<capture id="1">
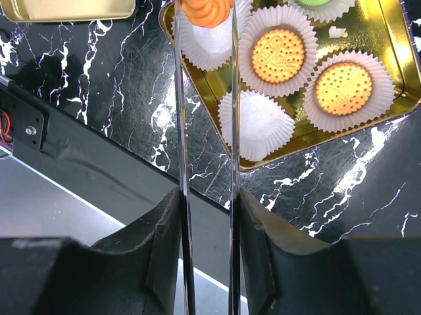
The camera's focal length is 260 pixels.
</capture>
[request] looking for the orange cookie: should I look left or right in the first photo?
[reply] right
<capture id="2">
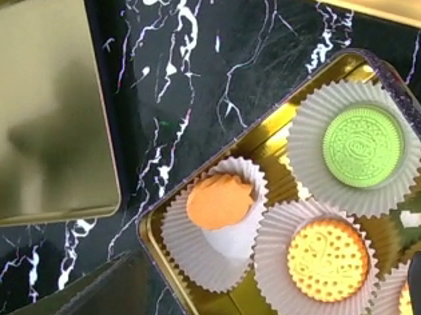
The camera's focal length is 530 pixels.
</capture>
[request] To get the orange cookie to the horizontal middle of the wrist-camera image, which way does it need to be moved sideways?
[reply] left
